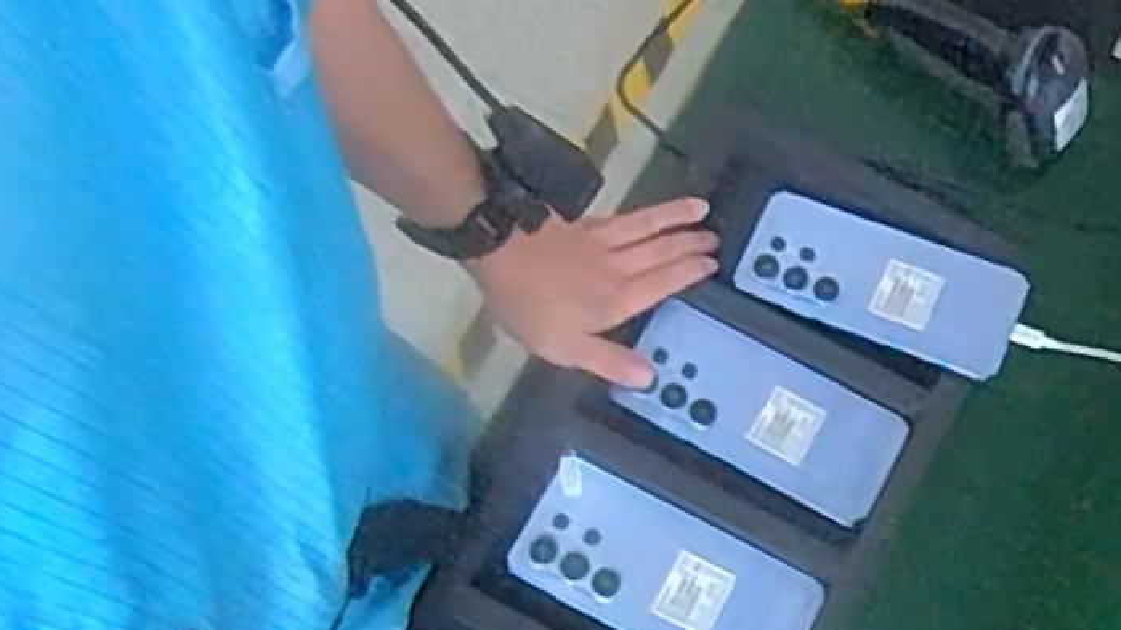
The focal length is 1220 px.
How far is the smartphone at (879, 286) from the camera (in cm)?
74.8
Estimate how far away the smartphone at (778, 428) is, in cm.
71.9
